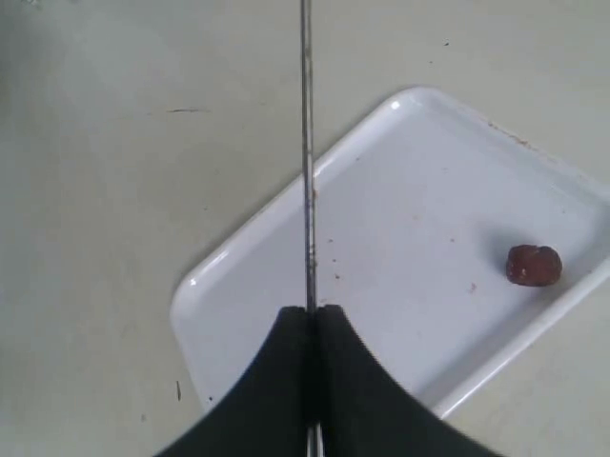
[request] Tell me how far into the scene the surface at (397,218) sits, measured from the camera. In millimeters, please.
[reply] It's roughly 312mm from the lens.
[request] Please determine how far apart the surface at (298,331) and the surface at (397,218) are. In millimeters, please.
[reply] ~222mm
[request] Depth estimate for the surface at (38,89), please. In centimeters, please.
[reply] Roughly 74.5cm from the viewpoint.
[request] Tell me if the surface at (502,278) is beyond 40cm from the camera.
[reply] No.
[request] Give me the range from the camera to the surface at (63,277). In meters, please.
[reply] That's 0.457m.
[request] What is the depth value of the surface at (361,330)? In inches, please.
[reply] That's 11.2in.
